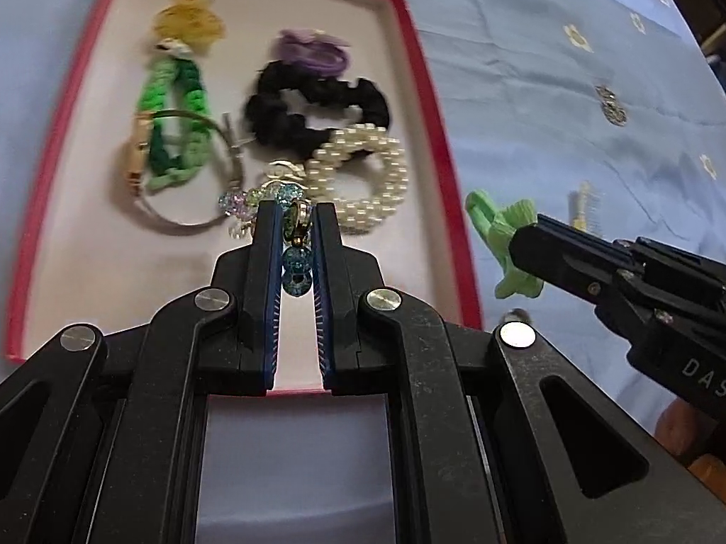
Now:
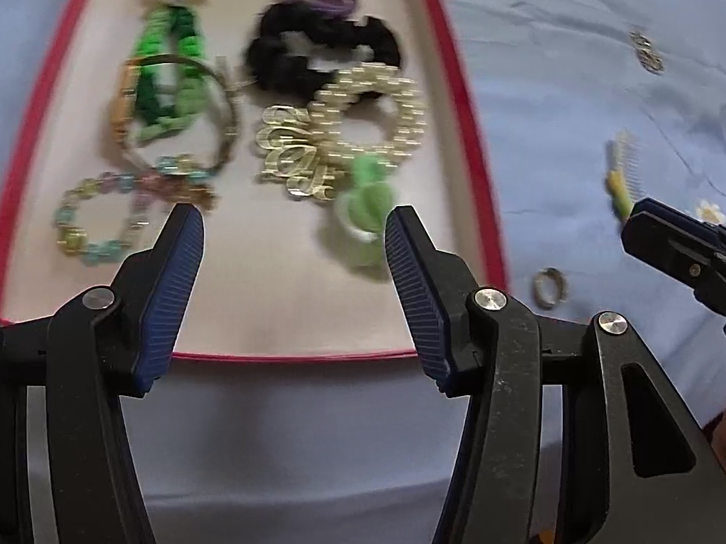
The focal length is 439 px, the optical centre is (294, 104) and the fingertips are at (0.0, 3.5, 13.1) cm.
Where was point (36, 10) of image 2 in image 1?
[41, 49]
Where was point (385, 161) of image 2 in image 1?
[373, 215]
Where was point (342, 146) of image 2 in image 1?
[335, 201]
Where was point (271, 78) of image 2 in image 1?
[271, 136]
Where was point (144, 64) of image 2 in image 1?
[155, 117]
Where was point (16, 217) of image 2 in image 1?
[34, 259]
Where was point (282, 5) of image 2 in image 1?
[280, 63]
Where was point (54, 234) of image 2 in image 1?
[70, 279]
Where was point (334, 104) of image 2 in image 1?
[329, 162]
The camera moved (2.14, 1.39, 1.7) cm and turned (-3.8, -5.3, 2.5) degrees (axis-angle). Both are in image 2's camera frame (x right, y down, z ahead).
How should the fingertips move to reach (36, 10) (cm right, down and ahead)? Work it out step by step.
Match in image 1: (41, 49)
Lens distortion: too large to triangulate
Depth by eye ≈ 22.3 cm
Right of the camera ≈ -15.2 cm
Down from the camera ≈ -5.6 cm
From the fingertips = (right, down, depth) - fingertips = (-15.2, -5.6, 22.3) - (0.0, 3.5, 13.1) = (-15.2, -9.1, 9.2) cm
Between the fingers? no
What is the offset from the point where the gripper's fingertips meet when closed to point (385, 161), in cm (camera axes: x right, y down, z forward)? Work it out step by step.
Match in image 1: (373, 215)
Lens distortion: small
Corrected for the turn = (373, 215) rotated by (3.8, 5.3, -2.5) degrees = (419, 182)
Disparity in x = 419 - 385 = 34 px
Pixels from centre = 419 - 294 = 125 px
Depth = (focal length · move right - pixels from centre · move ahead) / disparity = (439 · 2.14 - 125 · 1.7) / 34 = (939.46 - 212.5) / 34 = 726.96 / 34 = 21.4 cm
Right of the camera = (x - centre x) · depth / focal length = (385 - 294) · 21.4 / 439 = 4.4 cm
Down from the camera = (y - centre y) · depth / focal length = (161 - 104) · 21.4 / 439 = 2.8 cm
From the fingertips = (right, down, depth) - fingertips = (4.4, 2.8, 21.4) - (0.0, 3.5, 13.1) = (4.4, -0.7, 8.3) cm
Between the fingers? no
